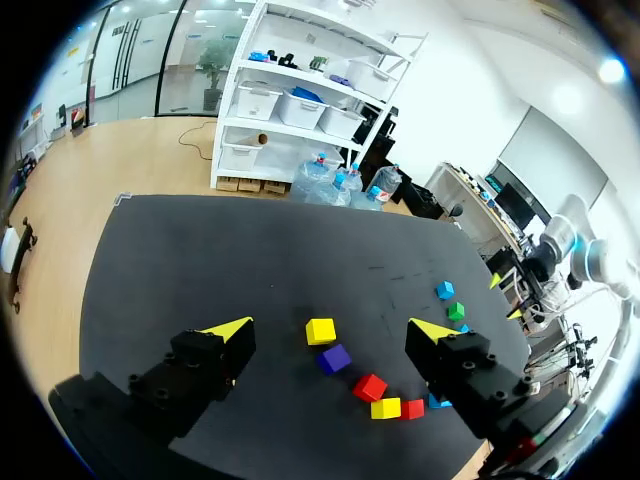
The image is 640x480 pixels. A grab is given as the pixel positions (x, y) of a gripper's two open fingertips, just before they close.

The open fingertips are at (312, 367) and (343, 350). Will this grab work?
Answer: Yes

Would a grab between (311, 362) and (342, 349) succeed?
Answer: Yes

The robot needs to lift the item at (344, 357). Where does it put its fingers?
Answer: [[312, 375], [349, 351]]

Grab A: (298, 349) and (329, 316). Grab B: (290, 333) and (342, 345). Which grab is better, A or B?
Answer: A

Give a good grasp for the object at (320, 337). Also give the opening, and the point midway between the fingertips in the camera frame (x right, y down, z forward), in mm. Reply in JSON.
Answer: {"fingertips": [[292, 329], [341, 336]], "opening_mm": 74, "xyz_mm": [-17, 125, 276]}

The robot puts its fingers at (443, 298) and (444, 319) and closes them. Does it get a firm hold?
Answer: No

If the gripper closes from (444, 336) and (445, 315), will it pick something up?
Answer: No

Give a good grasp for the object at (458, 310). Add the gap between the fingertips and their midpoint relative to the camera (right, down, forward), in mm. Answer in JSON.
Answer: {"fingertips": [[451, 301], [453, 325]], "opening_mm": 70, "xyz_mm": [292, 163, 419]}

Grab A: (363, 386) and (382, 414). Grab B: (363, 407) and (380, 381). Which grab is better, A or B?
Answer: B

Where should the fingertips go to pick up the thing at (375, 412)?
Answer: [[356, 377], [390, 419]]

